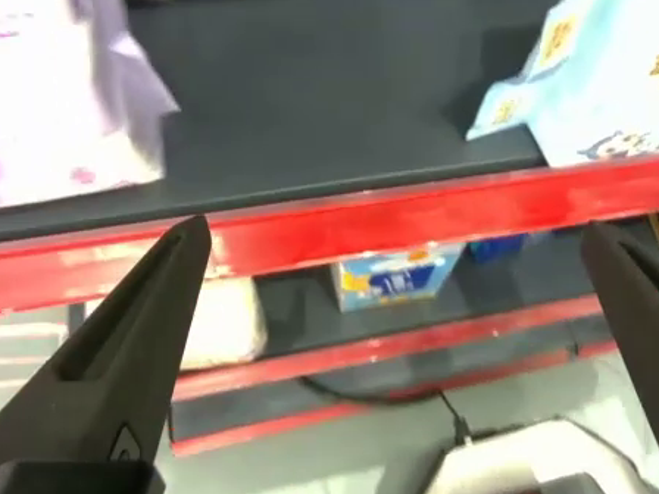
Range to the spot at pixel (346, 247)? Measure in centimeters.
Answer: 27.7 centimeters.
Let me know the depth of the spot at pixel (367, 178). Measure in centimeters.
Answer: 26.6 centimeters.
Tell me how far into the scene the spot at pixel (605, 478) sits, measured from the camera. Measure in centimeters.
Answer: 86.2 centimeters.
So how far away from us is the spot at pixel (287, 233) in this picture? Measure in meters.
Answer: 0.266 meters.
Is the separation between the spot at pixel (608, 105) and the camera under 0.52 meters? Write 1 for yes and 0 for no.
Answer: 1
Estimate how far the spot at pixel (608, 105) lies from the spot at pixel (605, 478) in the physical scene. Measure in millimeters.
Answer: 908 millimeters.
